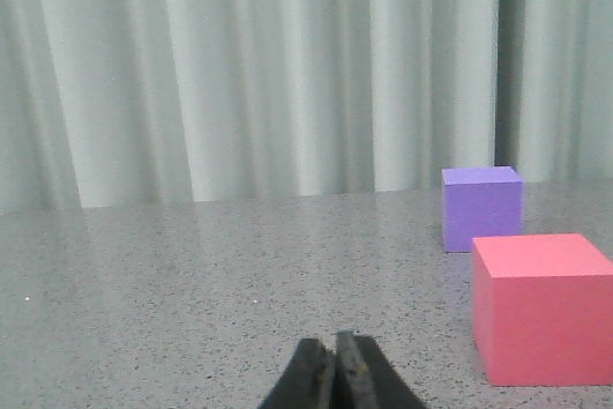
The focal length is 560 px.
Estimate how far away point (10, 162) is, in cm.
71.9
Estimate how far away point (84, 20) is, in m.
0.656
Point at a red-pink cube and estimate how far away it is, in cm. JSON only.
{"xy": [544, 289], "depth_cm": 27.1}
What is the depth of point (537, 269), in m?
0.276
